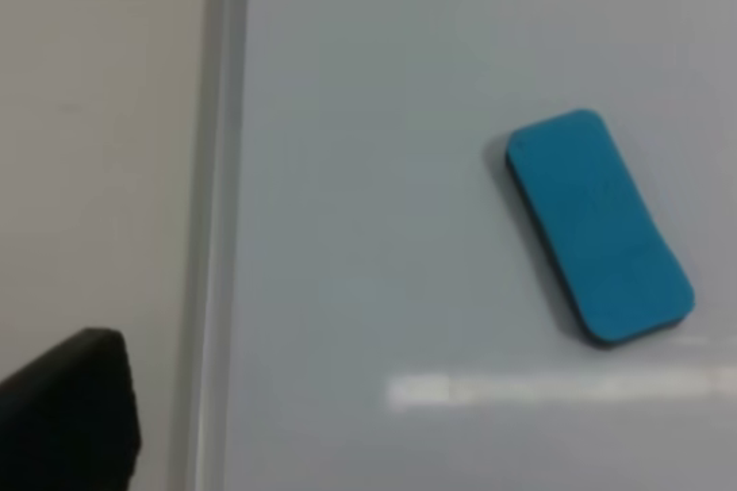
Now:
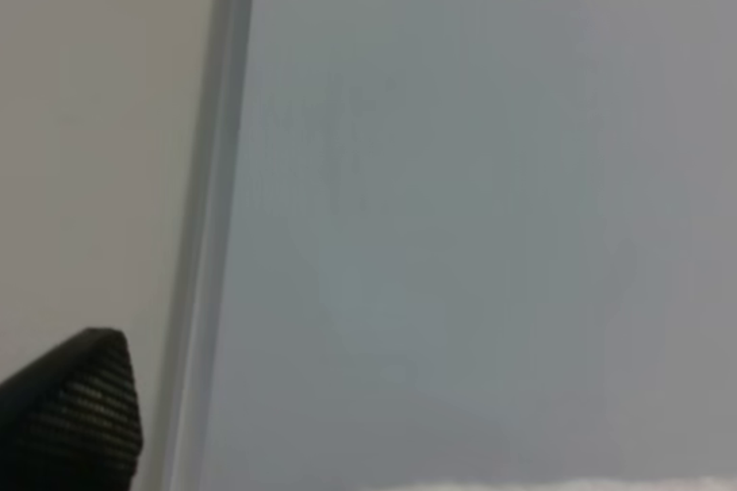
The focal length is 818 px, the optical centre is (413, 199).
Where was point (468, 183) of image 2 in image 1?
[486, 173]
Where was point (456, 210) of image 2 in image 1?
[473, 204]
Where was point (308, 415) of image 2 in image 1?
[326, 435]
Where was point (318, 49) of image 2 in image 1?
[322, 22]
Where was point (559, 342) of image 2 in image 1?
[581, 350]
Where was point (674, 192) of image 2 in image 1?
[705, 179]
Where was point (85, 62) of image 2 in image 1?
[75, 44]
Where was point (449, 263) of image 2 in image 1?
[467, 263]
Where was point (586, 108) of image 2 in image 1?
[612, 86]
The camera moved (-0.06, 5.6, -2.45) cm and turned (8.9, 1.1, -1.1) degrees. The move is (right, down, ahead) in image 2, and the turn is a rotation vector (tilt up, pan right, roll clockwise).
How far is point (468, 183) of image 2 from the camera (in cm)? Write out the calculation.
Match in image 1: (486, 173)
Lens distortion: small
Without the rotation = (486, 173) rotated by (-8.9, -1.1, 1.1) degrees = (470, 302)
Shift in y = 302 - 183 = 119 px
Pixels from centre = 302 - 199 = 103 px
Depth = (focal length * move down - pixels from centre * move ahead) / shift = (818 * 5.6 - 103 * (-2.45)) / 119 = (4580.8 - (-252.35)) / 119 = 4833.15 / 119 = 40.6 cm
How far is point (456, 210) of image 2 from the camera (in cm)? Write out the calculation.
Match in image 1: (473, 204)
Lens distortion: small
Without the rotation = (473, 204) rotated by (-8.9, -1.1, 1.1) degrees = (457, 333)
Shift in y = 333 - 210 = 123 px
Pixels from centre = 333 - 199 = 134 px
Depth = (focal length * move down - pixels from centre * move ahead) / shift = (818 * 5.6 - 134 * (-2.45)) / 123 = (4580.8 - (-328.3)) / 123 = 4909.1 / 123 = 39.9 cm
